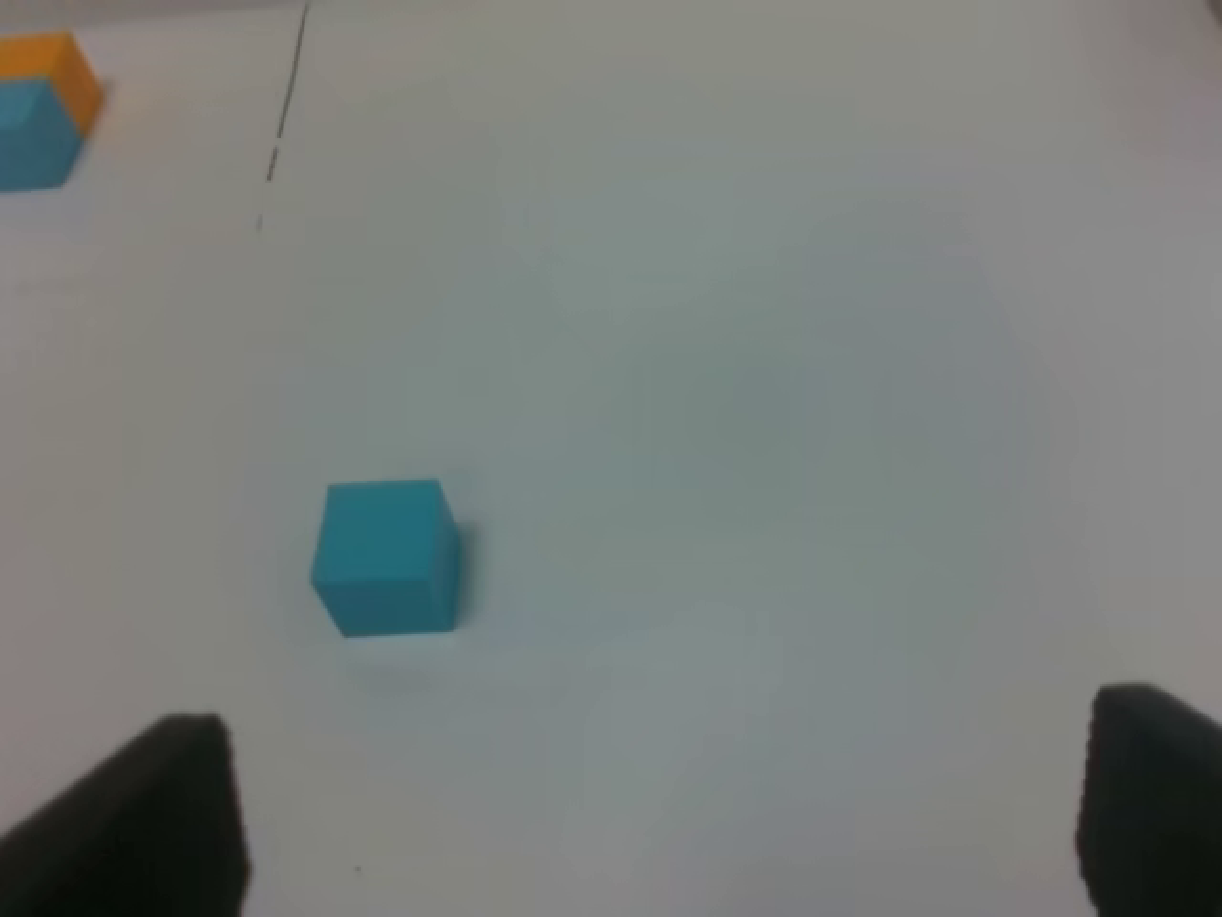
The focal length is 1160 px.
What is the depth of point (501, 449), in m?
0.470
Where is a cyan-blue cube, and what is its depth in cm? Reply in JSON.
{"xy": [388, 556], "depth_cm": 39.4}
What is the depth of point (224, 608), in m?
0.431
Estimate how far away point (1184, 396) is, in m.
0.463
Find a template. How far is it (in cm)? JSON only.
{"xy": [39, 109], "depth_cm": 58.9}
